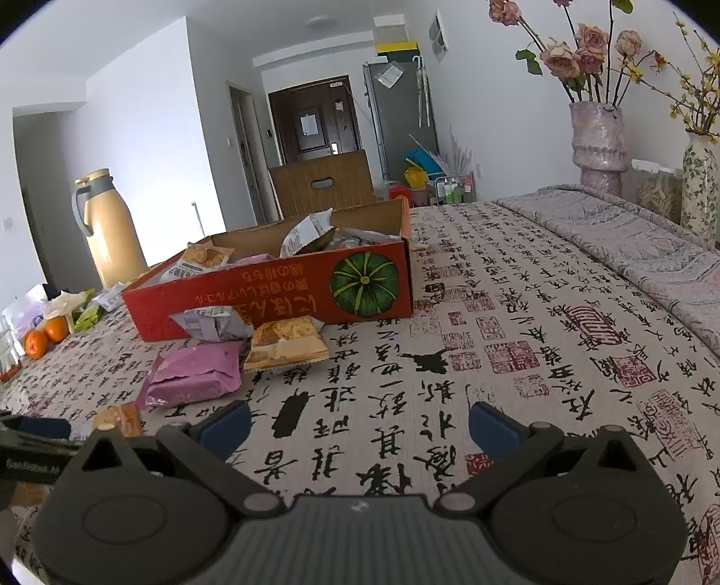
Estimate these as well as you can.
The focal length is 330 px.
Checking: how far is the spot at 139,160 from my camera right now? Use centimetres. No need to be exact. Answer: Approximately 234 cm.
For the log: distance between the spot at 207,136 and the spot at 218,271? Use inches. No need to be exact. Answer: Approximately 115 in.
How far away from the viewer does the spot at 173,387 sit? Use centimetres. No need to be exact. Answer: Approximately 22 cm.
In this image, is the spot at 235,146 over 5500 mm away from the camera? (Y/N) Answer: N.
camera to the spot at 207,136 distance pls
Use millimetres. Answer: Approximately 2382 mm.
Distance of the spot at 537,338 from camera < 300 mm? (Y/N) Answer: Y.
